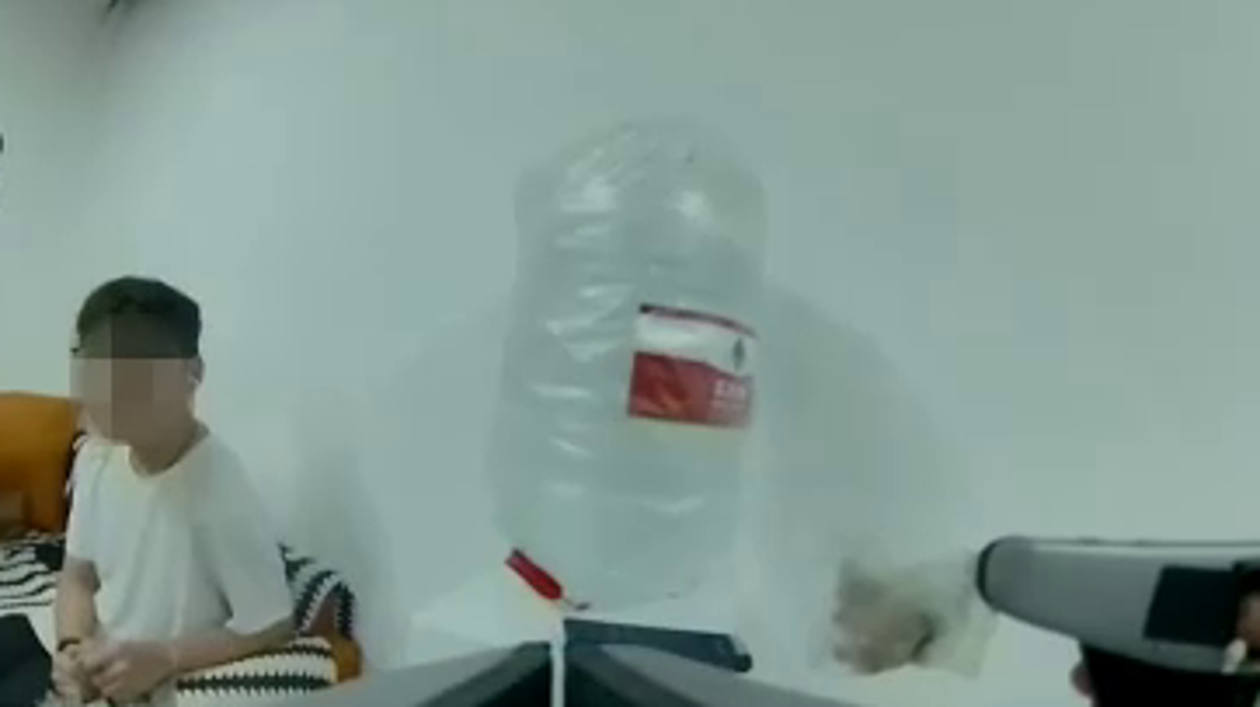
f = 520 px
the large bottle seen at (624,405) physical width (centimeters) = 24
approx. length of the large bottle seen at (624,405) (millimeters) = 447
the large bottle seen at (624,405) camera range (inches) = 18
